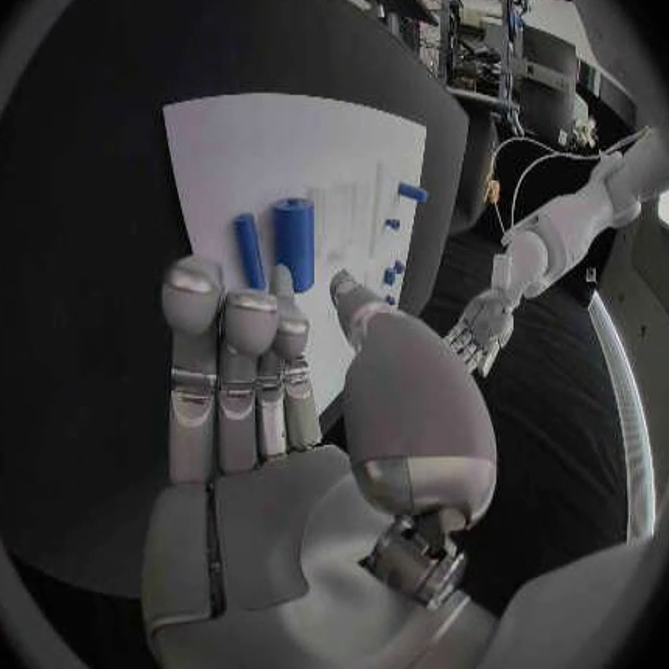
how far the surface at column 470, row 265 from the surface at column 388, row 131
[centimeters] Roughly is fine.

201 centimeters.

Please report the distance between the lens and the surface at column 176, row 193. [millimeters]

96 millimeters.

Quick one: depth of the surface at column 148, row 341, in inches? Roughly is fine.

5 inches.

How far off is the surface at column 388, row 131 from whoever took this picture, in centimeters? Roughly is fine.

21 centimeters.

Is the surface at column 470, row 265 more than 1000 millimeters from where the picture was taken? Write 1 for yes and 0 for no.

1

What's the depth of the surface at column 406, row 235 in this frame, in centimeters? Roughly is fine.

36 centimeters.

